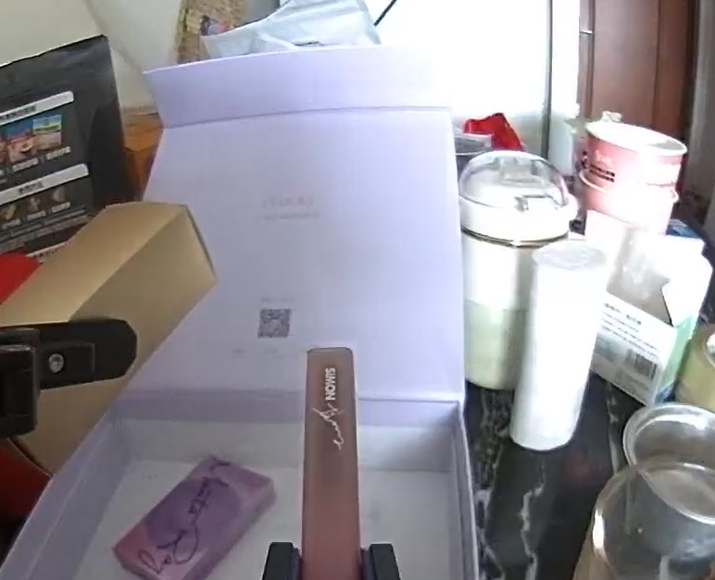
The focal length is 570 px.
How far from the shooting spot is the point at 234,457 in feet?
1.118

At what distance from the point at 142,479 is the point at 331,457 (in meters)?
0.256

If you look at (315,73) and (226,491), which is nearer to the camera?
(226,491)

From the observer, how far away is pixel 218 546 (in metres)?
0.273

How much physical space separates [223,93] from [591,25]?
3.572 m

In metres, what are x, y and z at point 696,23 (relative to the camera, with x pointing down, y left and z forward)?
(-1.778, -2.075, 2.831)

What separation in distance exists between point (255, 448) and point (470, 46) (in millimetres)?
786

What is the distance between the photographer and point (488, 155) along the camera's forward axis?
1.251ft

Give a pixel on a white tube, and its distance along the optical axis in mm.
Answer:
[561,343], 320 mm

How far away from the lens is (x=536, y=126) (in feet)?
3.019

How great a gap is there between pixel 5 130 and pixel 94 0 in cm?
37.1

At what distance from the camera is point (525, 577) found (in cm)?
26.5

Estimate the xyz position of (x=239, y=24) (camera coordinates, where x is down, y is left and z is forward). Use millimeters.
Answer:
(-364, 150, 700)

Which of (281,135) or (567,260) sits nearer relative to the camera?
(567,260)

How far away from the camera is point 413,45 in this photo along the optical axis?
0.374 meters

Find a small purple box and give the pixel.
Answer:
(195,539)

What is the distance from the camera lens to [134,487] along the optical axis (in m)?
0.328

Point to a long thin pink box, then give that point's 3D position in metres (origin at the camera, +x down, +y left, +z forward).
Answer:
[332, 537], at (0.053, 0.005, 0.115)

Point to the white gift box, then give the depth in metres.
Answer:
(464, 482), 0.267 metres

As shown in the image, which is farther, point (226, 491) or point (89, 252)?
point (226, 491)

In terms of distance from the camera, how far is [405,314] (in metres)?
0.332
